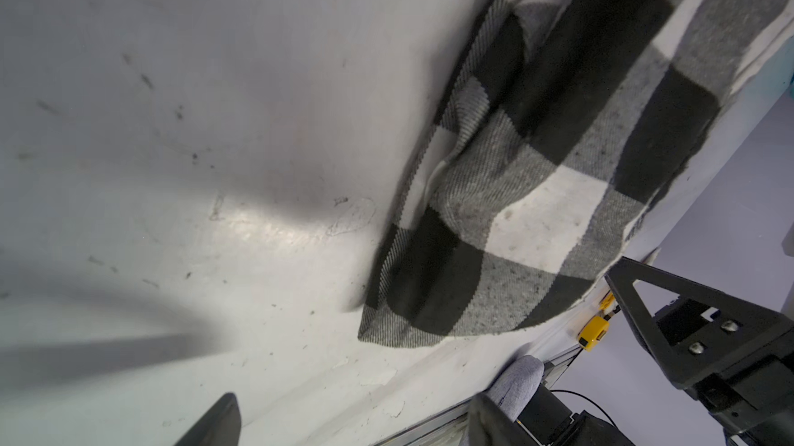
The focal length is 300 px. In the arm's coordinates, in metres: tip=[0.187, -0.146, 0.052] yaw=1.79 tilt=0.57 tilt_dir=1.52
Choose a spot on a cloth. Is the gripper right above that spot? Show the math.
Cloth: pixel (602, 70)
Going straight down, the gripper lands at: (304, 320)
Error right in the image ≈ 0.077 m
Error up in the image ≈ 0.084 m
Image right, in the arm's axes = (cos(yaw), sin(yaw)) = (cos(1.79), sin(1.79)) = (-0.217, 0.976)
Image up, in the arm's axes = (-sin(yaw), cos(yaw)) = (-0.976, -0.217)
Move = error right × image right + error up × image up = 0.077 × (-0.217, 0.976) + 0.084 × (-0.976, -0.217) = (-0.099, 0.057) m
Goal = tip + move = (0.187, -0.146) + (-0.099, 0.057) = (0.088, -0.089) m
Length of the move = √((-0.099)² + 0.057²) = 0.114 m
Lined up (within 0.02 m)? 0.114 ≥ 0.02, so no
